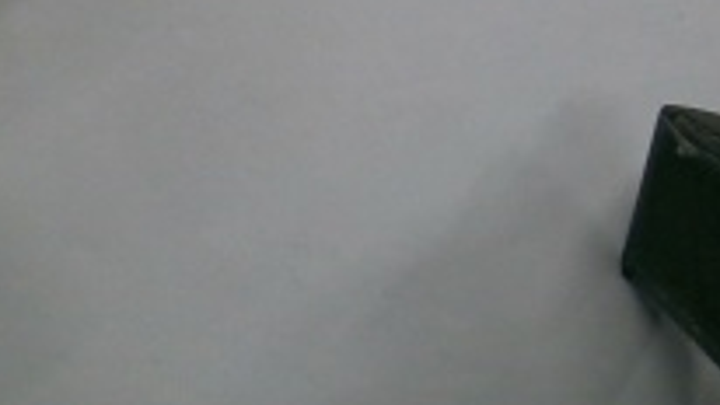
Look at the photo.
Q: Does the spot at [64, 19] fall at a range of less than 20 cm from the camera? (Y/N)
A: Y
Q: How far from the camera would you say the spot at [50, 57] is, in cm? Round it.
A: 10 cm
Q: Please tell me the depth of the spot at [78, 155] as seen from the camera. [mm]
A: 94 mm
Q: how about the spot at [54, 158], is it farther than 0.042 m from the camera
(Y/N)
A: Y
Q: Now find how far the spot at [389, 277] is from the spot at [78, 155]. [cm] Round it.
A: 4 cm
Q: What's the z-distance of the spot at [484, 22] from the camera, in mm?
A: 115 mm
